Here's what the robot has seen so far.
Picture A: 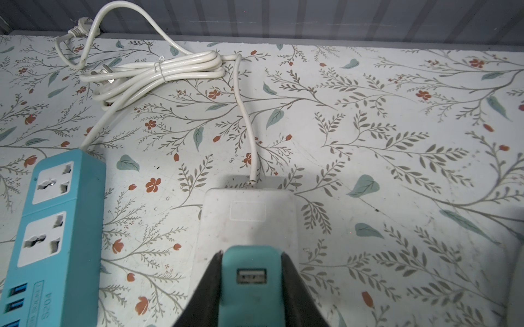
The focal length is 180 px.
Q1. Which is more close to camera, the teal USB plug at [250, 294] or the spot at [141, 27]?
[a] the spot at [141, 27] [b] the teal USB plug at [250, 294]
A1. [b] the teal USB plug at [250, 294]

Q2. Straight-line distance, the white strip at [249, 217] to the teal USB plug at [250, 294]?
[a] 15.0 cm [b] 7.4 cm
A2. [b] 7.4 cm

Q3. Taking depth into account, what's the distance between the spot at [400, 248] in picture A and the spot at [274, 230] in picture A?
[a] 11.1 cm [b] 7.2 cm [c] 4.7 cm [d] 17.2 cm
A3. [a] 11.1 cm

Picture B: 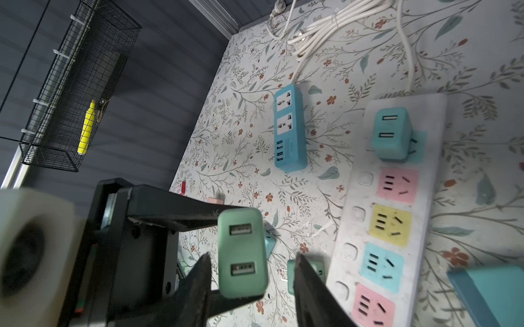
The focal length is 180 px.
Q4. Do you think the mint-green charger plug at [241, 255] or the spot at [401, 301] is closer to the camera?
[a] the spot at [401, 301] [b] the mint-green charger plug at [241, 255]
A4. [b] the mint-green charger plug at [241, 255]

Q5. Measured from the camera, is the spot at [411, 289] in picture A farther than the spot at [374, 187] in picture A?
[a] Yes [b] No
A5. [b] No

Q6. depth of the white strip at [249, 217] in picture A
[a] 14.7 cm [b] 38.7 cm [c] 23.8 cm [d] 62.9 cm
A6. [a] 14.7 cm

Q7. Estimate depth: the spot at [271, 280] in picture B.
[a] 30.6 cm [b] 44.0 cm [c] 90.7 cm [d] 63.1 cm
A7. [a] 30.6 cm

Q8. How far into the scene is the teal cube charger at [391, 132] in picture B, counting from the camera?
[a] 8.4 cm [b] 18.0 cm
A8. [b] 18.0 cm

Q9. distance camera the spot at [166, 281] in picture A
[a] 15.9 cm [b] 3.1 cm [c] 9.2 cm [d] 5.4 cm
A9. [a] 15.9 cm

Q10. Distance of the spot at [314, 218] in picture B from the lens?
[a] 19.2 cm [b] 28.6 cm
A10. [b] 28.6 cm

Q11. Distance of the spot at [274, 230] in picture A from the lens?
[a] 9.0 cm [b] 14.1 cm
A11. [b] 14.1 cm

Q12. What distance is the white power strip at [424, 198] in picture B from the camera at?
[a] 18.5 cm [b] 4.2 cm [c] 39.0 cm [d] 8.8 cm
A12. [a] 18.5 cm

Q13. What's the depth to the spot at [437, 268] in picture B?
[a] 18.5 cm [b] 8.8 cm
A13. [a] 18.5 cm

